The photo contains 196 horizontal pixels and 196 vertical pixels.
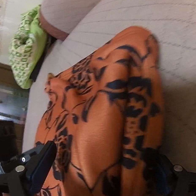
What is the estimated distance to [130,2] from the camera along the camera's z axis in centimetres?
20.6

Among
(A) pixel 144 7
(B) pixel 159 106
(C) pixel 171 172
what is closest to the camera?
(C) pixel 171 172

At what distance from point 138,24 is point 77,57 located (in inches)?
7.85

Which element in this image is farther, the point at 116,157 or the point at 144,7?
the point at 144,7

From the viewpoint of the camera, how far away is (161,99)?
8.6 cm

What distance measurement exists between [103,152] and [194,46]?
0.126m

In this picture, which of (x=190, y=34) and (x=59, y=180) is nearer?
(x=190, y=34)

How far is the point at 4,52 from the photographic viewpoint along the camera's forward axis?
1.096 metres

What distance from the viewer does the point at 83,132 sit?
0.087 m

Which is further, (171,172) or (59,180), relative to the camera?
(59,180)

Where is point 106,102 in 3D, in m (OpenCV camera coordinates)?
(0.006, 0.003, 0.088)

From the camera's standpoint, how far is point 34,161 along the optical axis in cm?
7.7

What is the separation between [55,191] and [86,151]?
0.091m

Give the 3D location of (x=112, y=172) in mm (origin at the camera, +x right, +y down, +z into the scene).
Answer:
(10, 49, 75)

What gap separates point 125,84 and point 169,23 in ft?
0.361

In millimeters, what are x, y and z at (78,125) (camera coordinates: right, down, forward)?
(-14, 20, 94)

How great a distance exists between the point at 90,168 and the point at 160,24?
0.578 feet

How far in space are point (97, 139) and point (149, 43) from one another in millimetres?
94

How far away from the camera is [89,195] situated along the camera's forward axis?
0.229 feet

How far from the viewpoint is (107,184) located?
0.071 metres

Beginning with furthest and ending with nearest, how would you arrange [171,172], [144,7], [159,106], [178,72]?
[144,7], [178,72], [159,106], [171,172]

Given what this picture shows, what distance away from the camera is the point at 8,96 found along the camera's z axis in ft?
3.748

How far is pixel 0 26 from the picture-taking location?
2.520 feet
